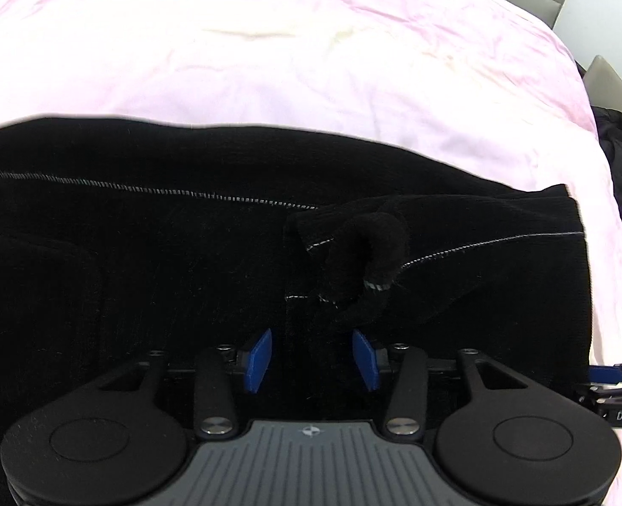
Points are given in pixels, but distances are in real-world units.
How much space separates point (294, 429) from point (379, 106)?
323 millimetres

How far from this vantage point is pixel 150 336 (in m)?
0.133

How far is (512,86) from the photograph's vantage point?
42.5cm

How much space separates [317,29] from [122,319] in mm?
442

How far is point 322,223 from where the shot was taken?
15.2cm

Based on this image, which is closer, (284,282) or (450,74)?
(284,282)

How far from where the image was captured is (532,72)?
0.443m

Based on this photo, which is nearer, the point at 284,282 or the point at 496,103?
the point at 284,282

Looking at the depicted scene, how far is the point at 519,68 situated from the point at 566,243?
52.3cm

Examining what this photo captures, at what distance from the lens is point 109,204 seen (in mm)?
145

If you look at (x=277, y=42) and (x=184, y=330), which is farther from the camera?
(x=277, y=42)

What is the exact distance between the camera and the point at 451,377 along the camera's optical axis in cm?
8.4

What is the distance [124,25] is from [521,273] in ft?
1.707

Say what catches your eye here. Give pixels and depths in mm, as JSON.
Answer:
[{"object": "black pants", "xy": [148, 263], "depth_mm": 143}]

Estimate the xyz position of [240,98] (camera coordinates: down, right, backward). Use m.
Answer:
(-0.139, -0.064, -0.254)

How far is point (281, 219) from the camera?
0.159 m

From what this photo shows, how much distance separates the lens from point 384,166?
174 millimetres

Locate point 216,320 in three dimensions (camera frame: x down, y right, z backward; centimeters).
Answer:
(3.2, -4.5, -14.1)
